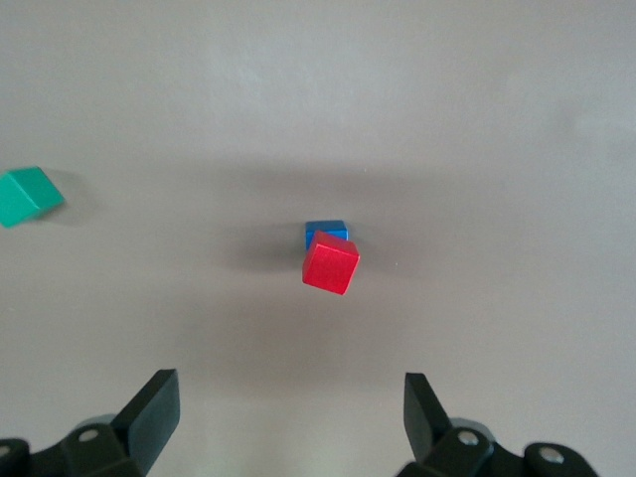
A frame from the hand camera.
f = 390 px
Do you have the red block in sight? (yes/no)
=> yes
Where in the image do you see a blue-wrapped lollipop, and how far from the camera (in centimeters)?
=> not visible
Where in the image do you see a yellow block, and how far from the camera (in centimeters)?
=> no yellow block in view
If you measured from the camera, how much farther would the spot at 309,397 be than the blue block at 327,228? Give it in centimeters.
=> 10.3
